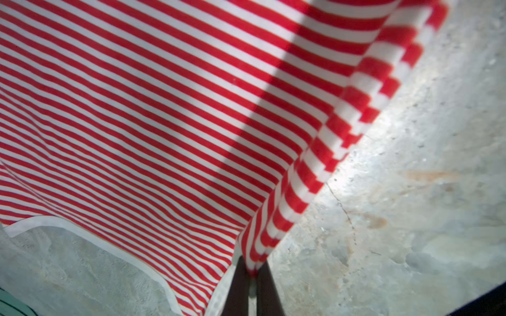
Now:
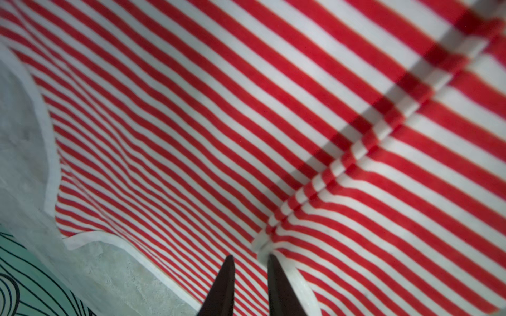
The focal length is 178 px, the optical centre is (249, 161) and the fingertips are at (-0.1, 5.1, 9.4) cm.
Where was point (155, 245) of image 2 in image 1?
[86, 211]
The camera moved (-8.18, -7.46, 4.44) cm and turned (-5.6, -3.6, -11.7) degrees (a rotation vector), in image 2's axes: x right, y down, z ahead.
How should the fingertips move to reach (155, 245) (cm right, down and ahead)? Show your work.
Same point in image 1: (86, 211)
Lens distortion: small
Without the rotation = (86, 211) rotated by (5.6, 3.6, 11.7) degrees = (103, 160)
Parallax in y = 160 - 245 = -85 px
Pixels from centre = 160 - 161 = -1 px
Depth = (focal length × move down - pixels from centre × move ahead) / parallax = (178 × (-7.46) - (-1) × 4.44) / (-85) = (-1327.88 - (-4.44)) / (-85) = -1323.44 / (-85) = 15.6 cm
Right of the camera ≈ -8.3 cm
Down from the camera ≈ 6.9 cm
From the fingertips = (right, down, depth) - fingertips = (-8.3, 6.9, 15.6) - (-0.1, 5.1, 9.4) = (-8.2, 1.8, 6.2) cm
Would the fingertips close on that exact spot? no
